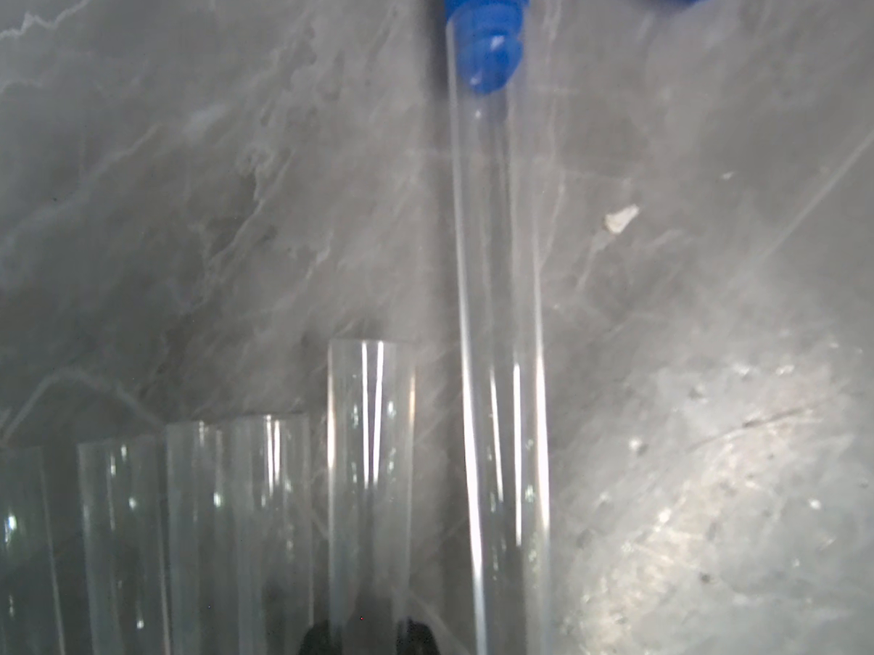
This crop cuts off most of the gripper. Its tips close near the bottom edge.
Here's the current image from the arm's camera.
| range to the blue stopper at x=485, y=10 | 0.09 m |
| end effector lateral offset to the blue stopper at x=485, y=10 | 0.02 m to the right |
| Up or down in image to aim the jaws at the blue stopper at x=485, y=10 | up |
